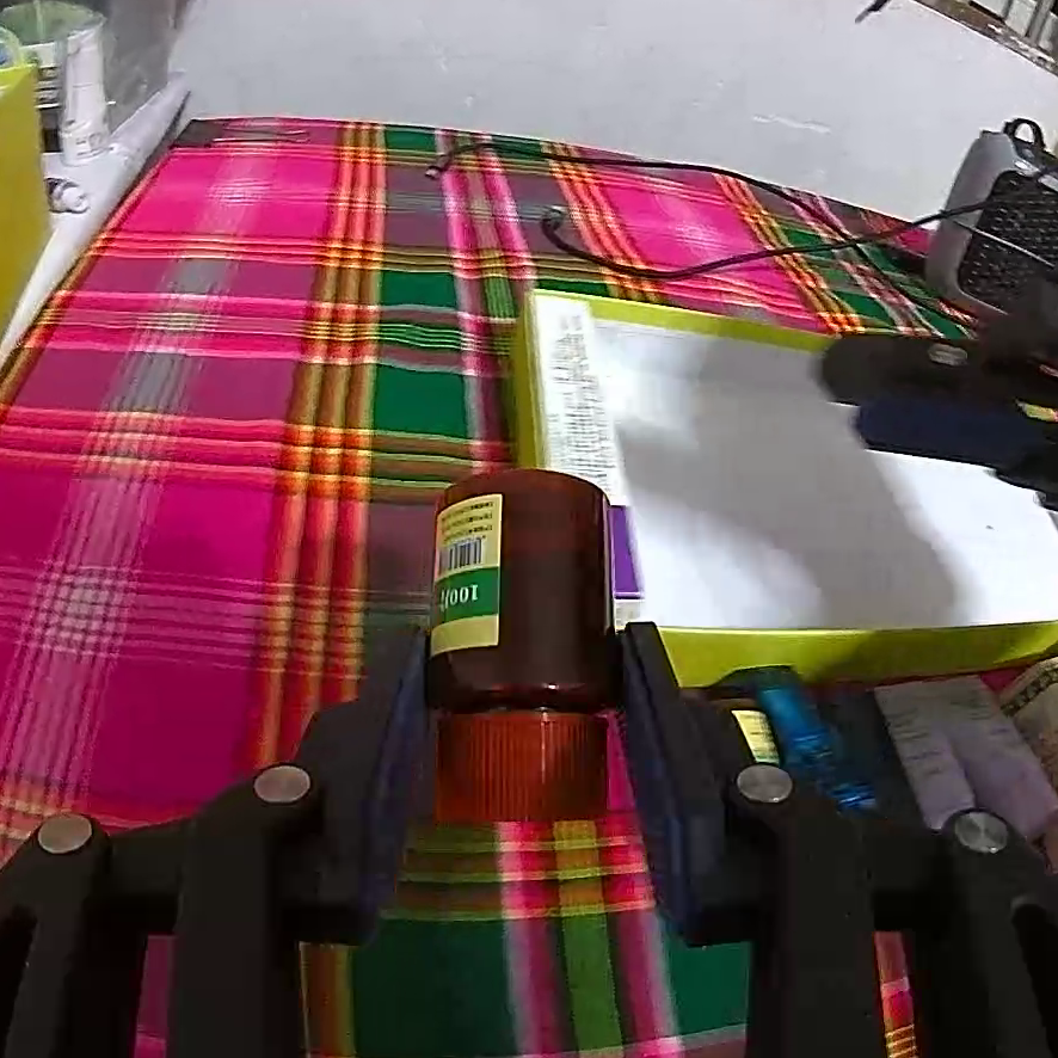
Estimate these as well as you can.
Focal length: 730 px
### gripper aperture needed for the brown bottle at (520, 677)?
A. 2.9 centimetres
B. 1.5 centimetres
A.

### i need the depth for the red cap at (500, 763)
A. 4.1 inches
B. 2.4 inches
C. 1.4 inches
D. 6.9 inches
A.

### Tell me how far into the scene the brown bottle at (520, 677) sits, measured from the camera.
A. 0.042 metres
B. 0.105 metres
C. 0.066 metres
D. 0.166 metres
B.

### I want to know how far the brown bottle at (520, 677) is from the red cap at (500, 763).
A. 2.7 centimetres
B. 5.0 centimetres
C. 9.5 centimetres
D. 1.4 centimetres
D.

